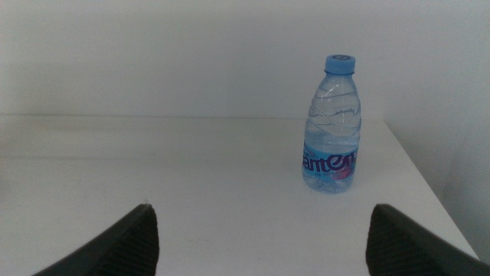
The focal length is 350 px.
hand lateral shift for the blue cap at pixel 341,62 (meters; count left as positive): -0.10
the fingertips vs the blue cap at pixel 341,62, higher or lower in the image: lower
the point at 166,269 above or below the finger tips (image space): below
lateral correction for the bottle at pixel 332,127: right
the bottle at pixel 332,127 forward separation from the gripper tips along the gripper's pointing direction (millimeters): 283
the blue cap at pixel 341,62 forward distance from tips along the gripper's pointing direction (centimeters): 28
